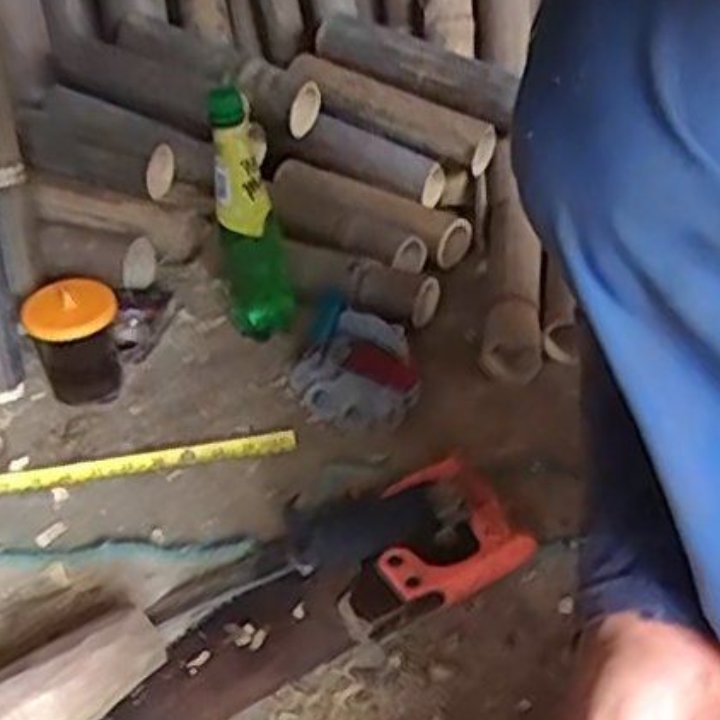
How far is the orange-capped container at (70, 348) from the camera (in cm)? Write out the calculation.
Edge pixels: (72, 277), (72, 405)
True span ≈ 11.3 cm
Apparent span = 405 - 277 = 128 px
Focal length ≈ 1020 px
Depth = focal length * true span / apparent span = 1020 * 11.3 / 128 = 90.0 cm
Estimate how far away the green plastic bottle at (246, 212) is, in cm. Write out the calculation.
Edge pixels: (222, 83), (268, 339)
True span ≈ 23.3 cm
Apparent span = sqrt((268 - 222)^2 + (339 - 83)^2) = 260 px
Depth = focal length * true span / apparent span = 1020 * 23.3 / 260 = 91.4 cm
